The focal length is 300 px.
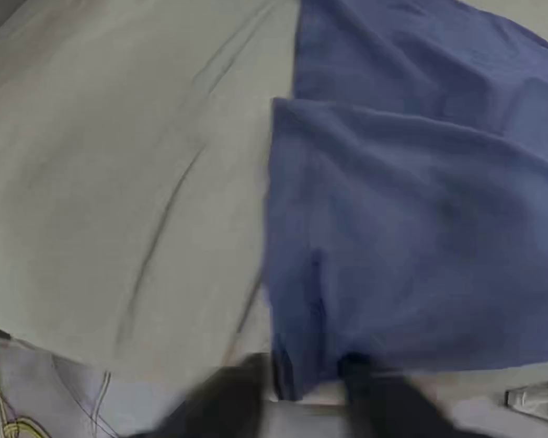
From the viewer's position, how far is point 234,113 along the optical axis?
165mm

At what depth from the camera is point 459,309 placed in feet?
0.41

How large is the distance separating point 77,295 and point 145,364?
0.05 metres

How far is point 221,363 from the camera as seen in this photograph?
11.9 centimetres

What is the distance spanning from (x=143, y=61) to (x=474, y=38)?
0.29 meters

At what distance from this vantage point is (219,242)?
138 millimetres

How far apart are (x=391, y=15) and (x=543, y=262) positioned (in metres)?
0.23

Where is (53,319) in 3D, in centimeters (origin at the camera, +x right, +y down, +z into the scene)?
(-11.7, 5.0, 12.4)

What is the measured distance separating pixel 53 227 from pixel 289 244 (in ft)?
0.44

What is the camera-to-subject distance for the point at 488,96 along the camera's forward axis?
0.578 ft

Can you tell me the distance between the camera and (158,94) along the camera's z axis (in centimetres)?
17.3

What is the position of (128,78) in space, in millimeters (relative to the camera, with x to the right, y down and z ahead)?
(-103, -98, 180)

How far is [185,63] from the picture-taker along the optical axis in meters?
0.18

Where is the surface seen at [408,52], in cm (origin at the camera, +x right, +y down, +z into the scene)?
(10.0, -13.1, 19.2)

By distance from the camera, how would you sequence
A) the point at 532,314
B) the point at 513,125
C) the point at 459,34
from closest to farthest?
the point at 532,314 < the point at 513,125 < the point at 459,34

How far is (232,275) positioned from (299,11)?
8.42 inches

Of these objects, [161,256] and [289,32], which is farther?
[289,32]

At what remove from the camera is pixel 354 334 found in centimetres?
12.3

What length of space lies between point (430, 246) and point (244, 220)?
3.77 inches

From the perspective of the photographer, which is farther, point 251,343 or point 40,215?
point 40,215

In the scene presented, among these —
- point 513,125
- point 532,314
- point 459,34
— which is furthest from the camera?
point 459,34

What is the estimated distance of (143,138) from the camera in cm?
16.0

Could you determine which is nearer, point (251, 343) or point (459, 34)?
point (251, 343)
